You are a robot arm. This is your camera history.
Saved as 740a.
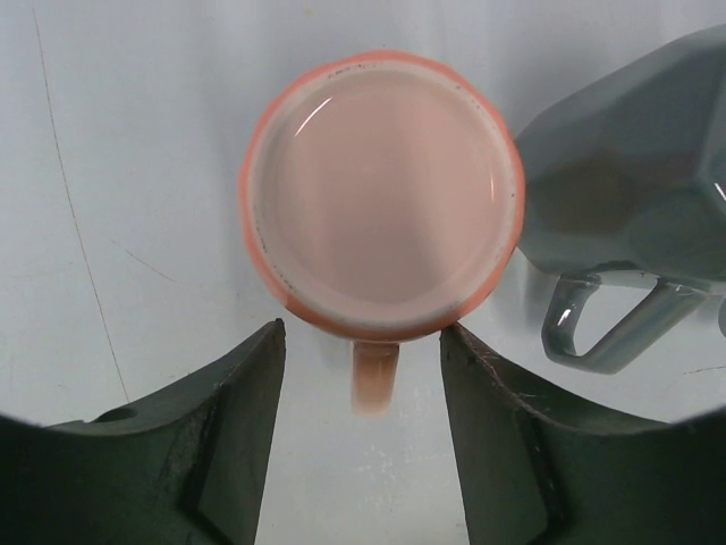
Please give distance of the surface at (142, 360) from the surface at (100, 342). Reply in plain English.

The real-world distance between the surface at (142, 360) and the surface at (100, 342) is approximately 21 millimeters.

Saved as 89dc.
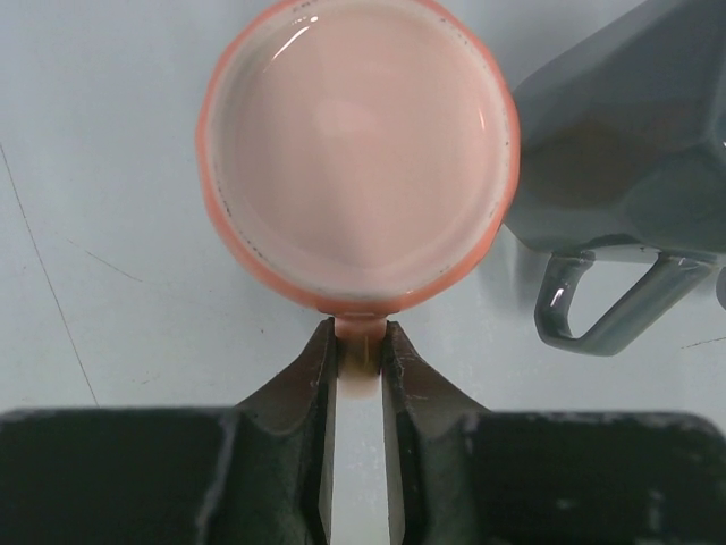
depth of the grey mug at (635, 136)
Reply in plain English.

Seen from the camera, the grey mug at (635, 136) lies at a depth of 105 millimeters.

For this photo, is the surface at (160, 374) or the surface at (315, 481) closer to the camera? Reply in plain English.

Between the surface at (160, 374) and the surface at (315, 481), the one closer to the camera is the surface at (315, 481).

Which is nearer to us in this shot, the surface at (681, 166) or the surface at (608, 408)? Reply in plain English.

In this photo, of the surface at (681, 166) and the surface at (608, 408), the one closer to the camera is the surface at (681, 166).

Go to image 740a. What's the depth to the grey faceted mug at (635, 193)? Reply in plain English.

The estimated depth of the grey faceted mug at (635, 193) from the camera is 119 millimeters.

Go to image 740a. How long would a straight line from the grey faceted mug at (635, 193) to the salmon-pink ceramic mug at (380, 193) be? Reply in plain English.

The segment joining the grey faceted mug at (635, 193) and the salmon-pink ceramic mug at (380, 193) has a length of 70 millimeters.

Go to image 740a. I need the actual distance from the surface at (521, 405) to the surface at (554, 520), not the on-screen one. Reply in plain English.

Measured point to point, the surface at (521, 405) and the surface at (554, 520) are 19 millimeters apart.

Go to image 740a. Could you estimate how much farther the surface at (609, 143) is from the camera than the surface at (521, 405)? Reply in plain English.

Compared with the surface at (521, 405), the surface at (609, 143) is farther from the lens by 48 millimeters.

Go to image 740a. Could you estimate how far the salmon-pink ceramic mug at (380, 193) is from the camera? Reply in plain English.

The distance between the lens and the salmon-pink ceramic mug at (380, 193) is 116 millimeters.

